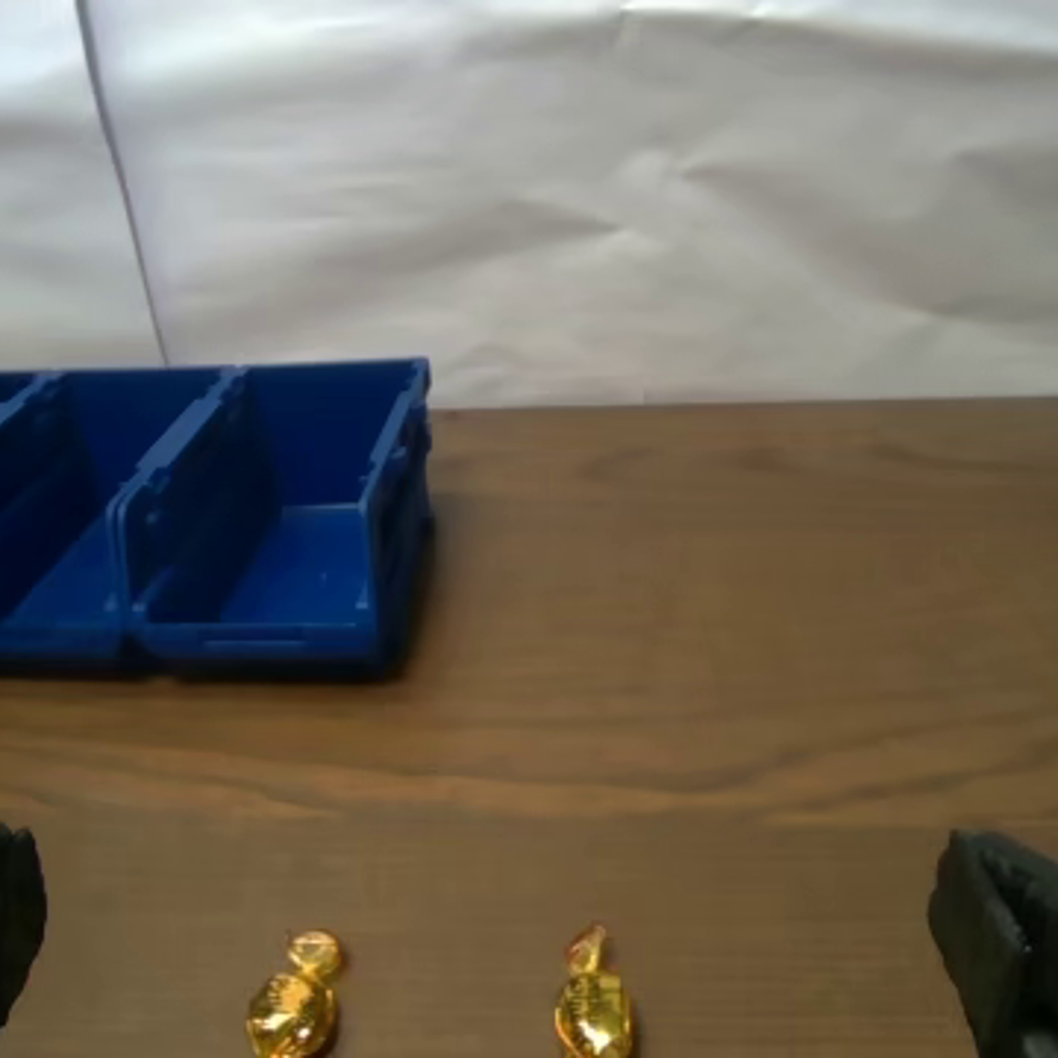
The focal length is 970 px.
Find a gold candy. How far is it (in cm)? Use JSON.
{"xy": [298, 1003], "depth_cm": 25.6}
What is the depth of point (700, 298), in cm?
55.5
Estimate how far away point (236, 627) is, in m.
0.363
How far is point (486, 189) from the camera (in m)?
0.534
